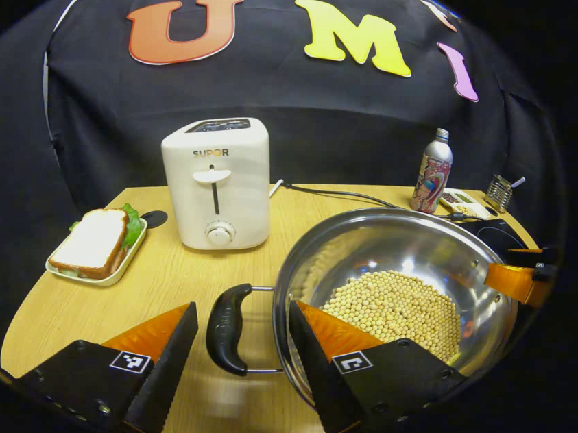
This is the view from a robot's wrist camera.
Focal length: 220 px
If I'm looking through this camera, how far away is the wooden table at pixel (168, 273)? About 21.3 centimeters.
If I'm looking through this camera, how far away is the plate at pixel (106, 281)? About 16.4 centimeters.
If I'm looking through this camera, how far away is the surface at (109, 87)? About 29.8 centimeters.
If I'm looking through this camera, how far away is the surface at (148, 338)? About 8.0 centimeters.
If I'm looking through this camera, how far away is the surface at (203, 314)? About 17.6 centimeters.
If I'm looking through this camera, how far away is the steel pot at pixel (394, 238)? About 23.5 centimeters.
